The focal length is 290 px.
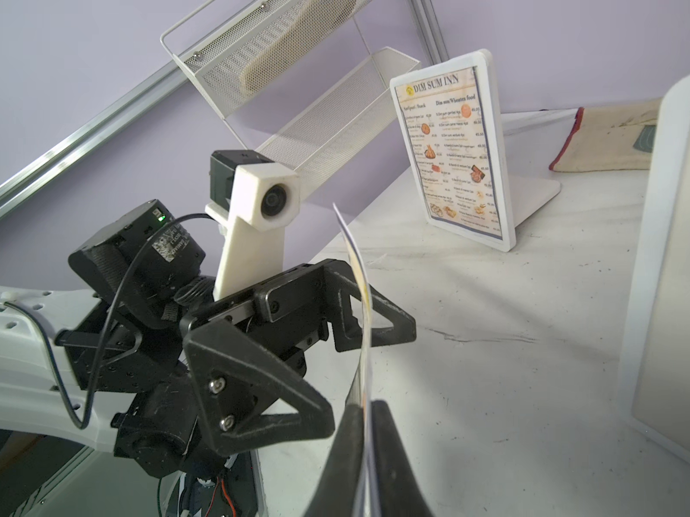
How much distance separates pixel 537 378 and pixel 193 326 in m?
0.28

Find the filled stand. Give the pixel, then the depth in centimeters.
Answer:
(534, 197), 39.4 centimeters

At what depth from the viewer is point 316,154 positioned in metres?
0.47

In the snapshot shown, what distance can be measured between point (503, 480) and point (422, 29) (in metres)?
0.77

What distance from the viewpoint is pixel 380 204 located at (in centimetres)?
64.4

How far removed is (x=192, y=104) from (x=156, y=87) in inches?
2.09

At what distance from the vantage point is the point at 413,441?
285mm

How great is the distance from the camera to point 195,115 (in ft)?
1.74

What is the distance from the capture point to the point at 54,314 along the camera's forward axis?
25.3 cm

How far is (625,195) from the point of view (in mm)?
320

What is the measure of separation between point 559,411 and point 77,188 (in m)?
0.71

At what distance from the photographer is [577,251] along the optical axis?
31.0 centimetres

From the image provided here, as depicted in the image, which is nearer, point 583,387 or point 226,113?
point 583,387

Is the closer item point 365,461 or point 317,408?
point 365,461

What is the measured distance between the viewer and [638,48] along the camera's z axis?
0.38 metres

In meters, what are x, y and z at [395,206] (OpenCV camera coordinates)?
(0.107, -0.101, 0.596)

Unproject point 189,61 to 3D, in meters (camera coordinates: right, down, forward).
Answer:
(-0.254, -0.302, 0.488)
